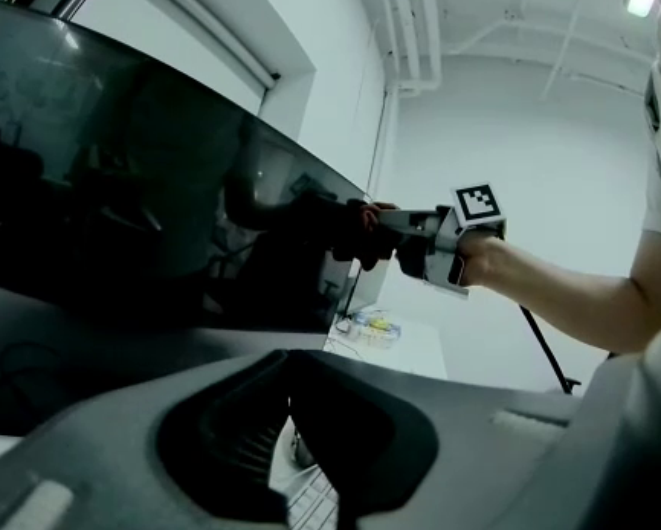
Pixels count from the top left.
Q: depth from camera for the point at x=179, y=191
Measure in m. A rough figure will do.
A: Looks like 0.16 m.
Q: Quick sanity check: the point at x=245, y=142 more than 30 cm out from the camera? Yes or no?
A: no
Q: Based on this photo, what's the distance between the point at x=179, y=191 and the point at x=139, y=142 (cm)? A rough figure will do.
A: Estimated: 5 cm.
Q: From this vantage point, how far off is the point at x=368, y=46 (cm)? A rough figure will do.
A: Estimated at 118 cm.
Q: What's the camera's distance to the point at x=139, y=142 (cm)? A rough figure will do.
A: The point at x=139, y=142 sits about 12 cm away.
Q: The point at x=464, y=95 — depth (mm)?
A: The camera is 1772 mm from the point at x=464, y=95.
